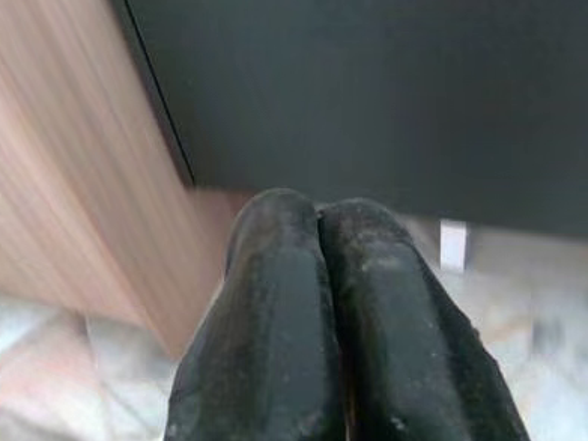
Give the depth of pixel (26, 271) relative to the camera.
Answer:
86.8 cm
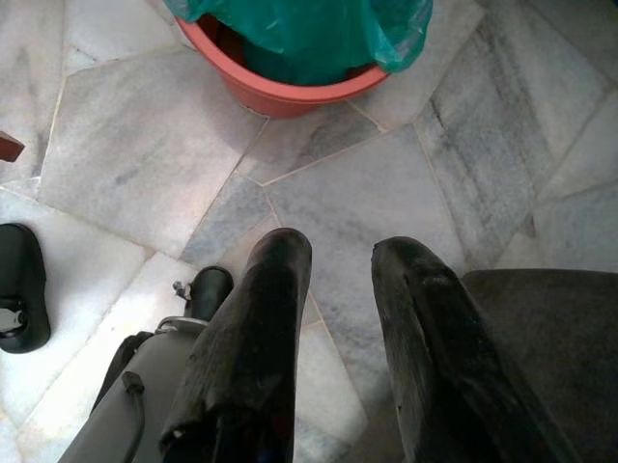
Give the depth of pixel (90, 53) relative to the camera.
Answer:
59.1 cm
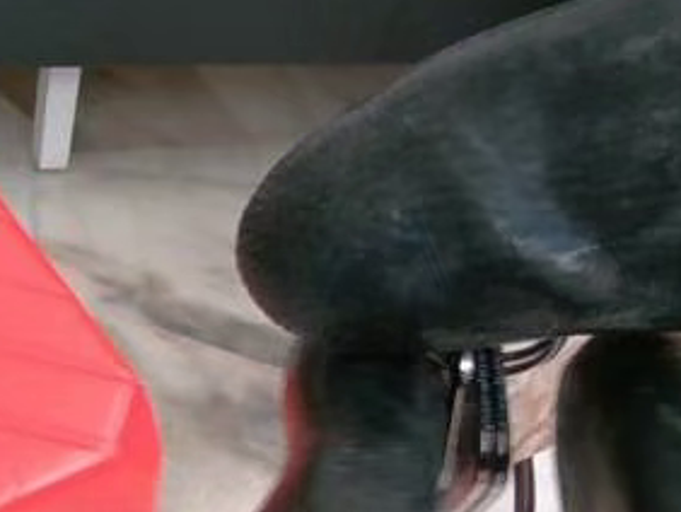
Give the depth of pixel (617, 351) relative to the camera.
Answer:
7.8 cm
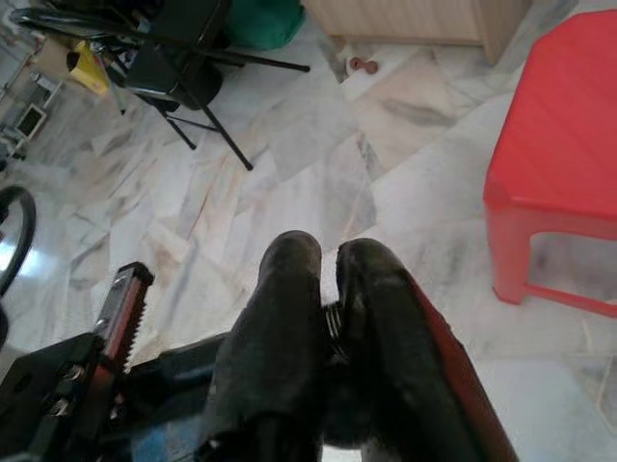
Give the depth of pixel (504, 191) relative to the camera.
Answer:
43.8 cm
